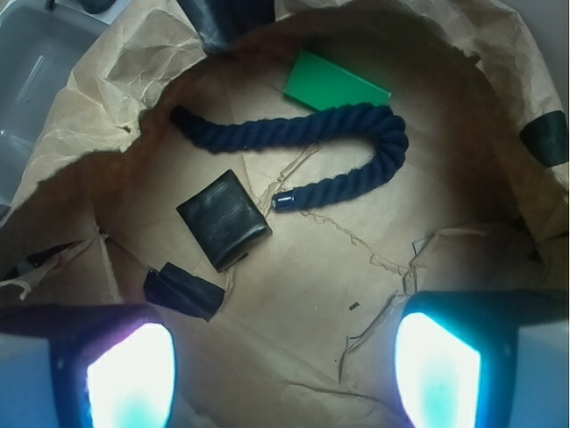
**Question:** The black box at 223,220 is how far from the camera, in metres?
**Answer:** 0.173 metres

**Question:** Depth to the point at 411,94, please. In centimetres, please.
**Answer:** 17.5 centimetres

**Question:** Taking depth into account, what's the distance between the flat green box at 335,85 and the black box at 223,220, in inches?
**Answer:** 4.1 inches

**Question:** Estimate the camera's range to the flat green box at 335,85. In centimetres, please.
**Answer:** 17.3 centimetres

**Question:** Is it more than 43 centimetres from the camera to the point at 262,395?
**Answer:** nope

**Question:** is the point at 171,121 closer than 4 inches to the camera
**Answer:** nope

